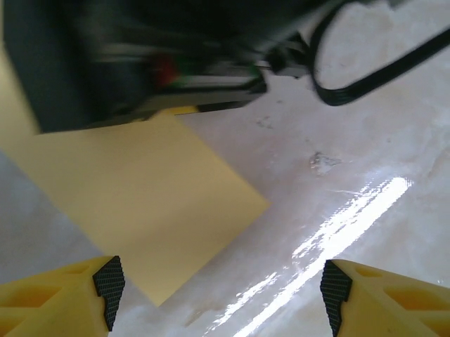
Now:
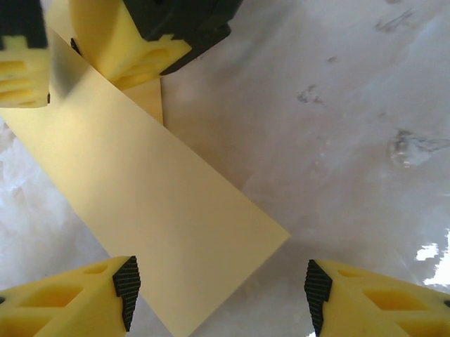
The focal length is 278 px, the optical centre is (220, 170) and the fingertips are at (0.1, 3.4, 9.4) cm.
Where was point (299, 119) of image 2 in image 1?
[257, 138]
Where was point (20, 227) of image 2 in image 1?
out of view
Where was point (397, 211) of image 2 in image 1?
[312, 200]
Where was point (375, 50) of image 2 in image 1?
[305, 100]
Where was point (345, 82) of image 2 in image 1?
[287, 117]
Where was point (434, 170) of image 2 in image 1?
[332, 176]
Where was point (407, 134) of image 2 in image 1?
[320, 154]
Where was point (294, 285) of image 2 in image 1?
[250, 251]
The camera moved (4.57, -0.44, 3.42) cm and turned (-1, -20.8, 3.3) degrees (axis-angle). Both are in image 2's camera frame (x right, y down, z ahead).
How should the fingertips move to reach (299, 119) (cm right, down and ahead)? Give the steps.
In image 1: (257, 138)
Lens distortion: small
Without the rotation = (257, 138) rotated by (1, 20.8, -3.3) degrees = (368, 123)
Disparity in x = 368 - 299 = 69 px
Pixels from centre = 368 - 220 = 148 px
Depth = (focal length * move right - pixels from centre * move ahead) / disparity = (278 * 4.57 - 148 * 3.42) / 69 = (1270.46 - 506.16) / 69 = 764.3 / 69 = 11.1 cm
Right of the camera = (x - centre x) * depth / focal length = (299 - 220) * 11.1 / 278 = 3.2 cm
Down from the camera = (y - centre y) * depth / focal length = (119 - 170) * 11.1 / 278 = -2.0 cm
Offset = (right, down, depth) - fingertips = (3.2, -2.0, 11.1) - (0.1, 3.4, 9.4) = (3.1, -5.4, 1.7) cm
Would closing now pinch that exact spot? no
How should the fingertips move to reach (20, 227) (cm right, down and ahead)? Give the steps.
In image 1: out of view, so can't triangulate
Depth ~ 17.7 cm
Right of the camera ~ -13.0 cm
Down from the camera ~ 3.6 cm
Offset = (right, down, depth) - fingertips = (-13.0, 3.6, 17.7) - (0.1, 3.4, 9.4) = (-13.1, 0.2, 8.3) cm
Would closing now pinch that exact spot? no
